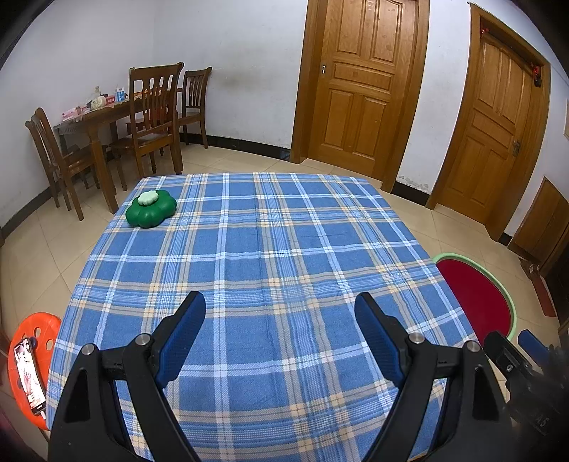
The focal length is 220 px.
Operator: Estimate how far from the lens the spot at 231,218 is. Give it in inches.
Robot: The spot at 231,218 sits about 13.7in away.
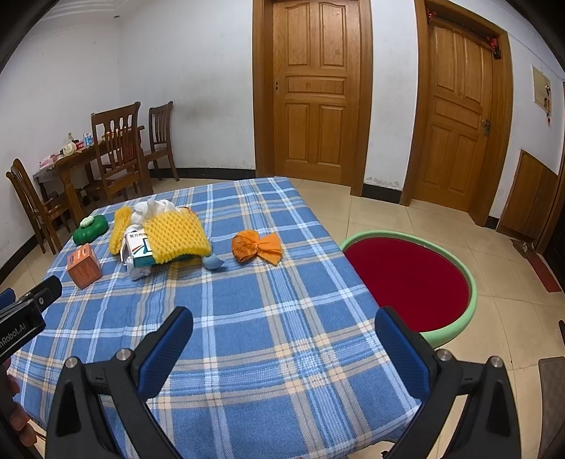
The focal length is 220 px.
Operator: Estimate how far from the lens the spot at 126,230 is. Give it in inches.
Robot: The spot at 126,230 sits about 10.4in away.
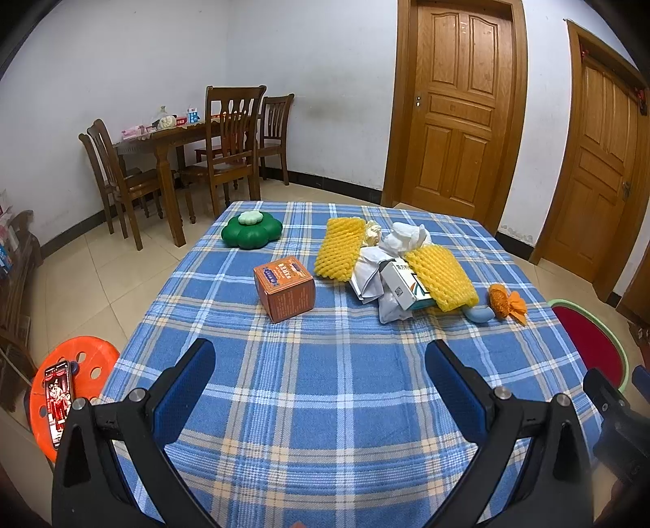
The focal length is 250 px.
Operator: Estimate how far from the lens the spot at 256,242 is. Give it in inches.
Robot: The spot at 256,242 sits about 13.9in away.
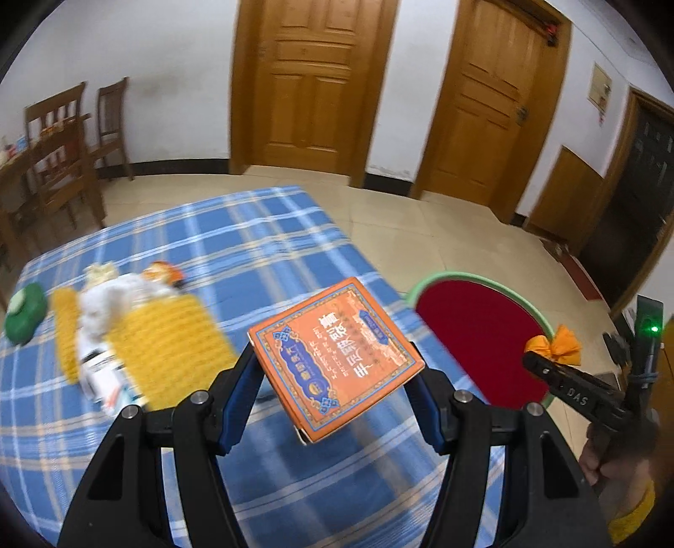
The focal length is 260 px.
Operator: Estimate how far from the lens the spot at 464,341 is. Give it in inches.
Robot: The spot at 464,341 sits about 17.0in away.
